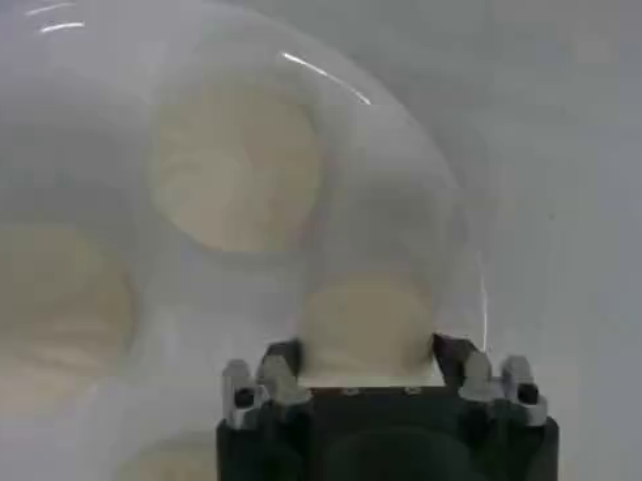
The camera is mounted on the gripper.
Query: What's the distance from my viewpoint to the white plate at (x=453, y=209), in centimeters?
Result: That's 23.0 cm.
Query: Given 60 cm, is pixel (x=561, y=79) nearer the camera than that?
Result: yep
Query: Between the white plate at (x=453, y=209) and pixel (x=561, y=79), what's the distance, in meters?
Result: 0.124 m
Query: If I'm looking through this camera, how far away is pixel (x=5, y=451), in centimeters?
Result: The camera is 20.0 cm from pixel (x=5, y=451).
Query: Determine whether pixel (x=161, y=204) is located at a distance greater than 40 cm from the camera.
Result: nope
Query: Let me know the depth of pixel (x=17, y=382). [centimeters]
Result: About 19.9 cm.
